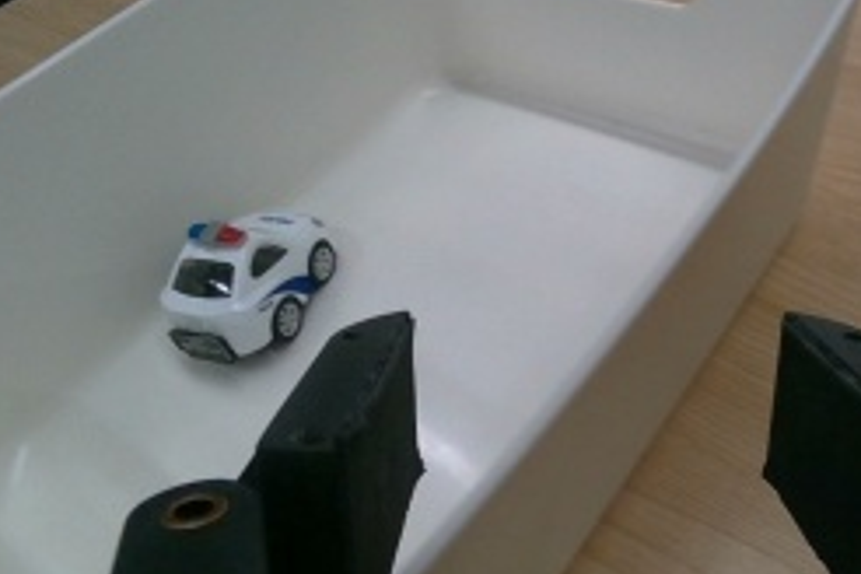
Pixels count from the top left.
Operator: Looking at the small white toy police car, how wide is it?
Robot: 0.057 m
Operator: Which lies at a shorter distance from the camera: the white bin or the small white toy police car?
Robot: the small white toy police car
